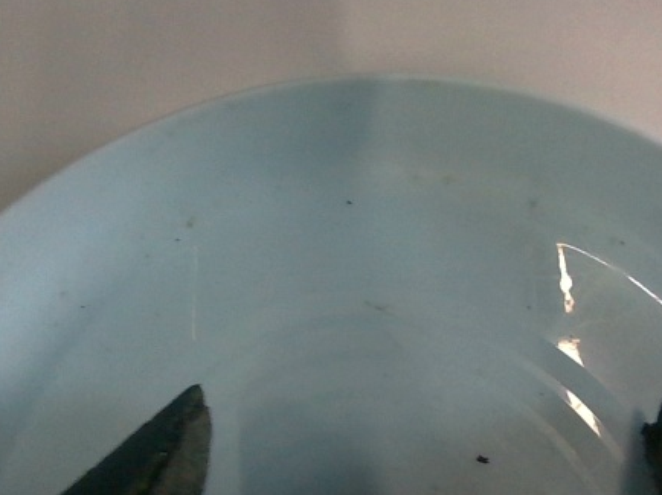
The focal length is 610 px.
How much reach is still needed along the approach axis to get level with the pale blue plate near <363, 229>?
about 2.9 cm

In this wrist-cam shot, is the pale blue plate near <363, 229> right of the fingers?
no

